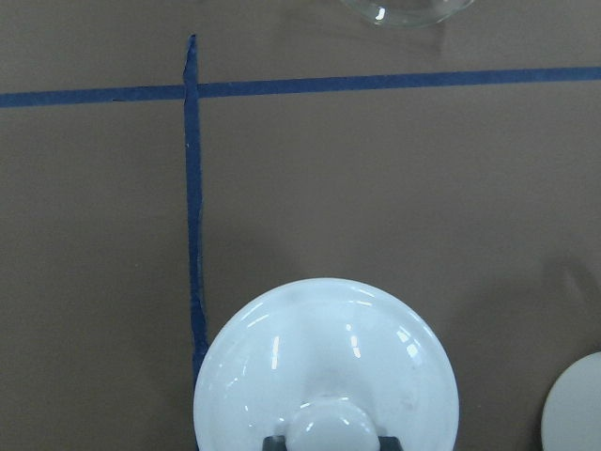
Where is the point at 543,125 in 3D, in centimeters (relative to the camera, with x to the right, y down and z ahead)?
(16.0, -6.8, 28.8)

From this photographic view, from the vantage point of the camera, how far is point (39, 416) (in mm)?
248

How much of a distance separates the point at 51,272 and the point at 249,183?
129 mm

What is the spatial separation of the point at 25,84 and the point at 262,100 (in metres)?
0.15

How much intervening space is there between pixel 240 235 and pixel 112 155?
0.10 metres

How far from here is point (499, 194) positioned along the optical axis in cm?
27.9

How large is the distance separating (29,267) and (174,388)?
0.371 feet

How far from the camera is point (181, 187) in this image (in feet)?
0.89

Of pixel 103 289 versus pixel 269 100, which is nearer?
pixel 103 289

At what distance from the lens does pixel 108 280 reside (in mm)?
261

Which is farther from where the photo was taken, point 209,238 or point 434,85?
point 434,85

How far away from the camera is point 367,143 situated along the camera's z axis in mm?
281

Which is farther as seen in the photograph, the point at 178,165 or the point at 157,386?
the point at 178,165

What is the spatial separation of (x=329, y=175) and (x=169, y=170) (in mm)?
100

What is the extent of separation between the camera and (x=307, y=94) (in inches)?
11.22

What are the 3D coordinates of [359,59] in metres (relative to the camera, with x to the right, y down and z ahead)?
(0.039, -0.112, 0.290)

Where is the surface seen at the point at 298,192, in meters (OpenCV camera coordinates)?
(-0.002, -0.023, 0.274)

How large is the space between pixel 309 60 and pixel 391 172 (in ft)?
0.30

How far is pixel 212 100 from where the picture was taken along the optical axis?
0.28m

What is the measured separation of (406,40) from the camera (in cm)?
29.4

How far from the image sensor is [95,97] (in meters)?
0.28
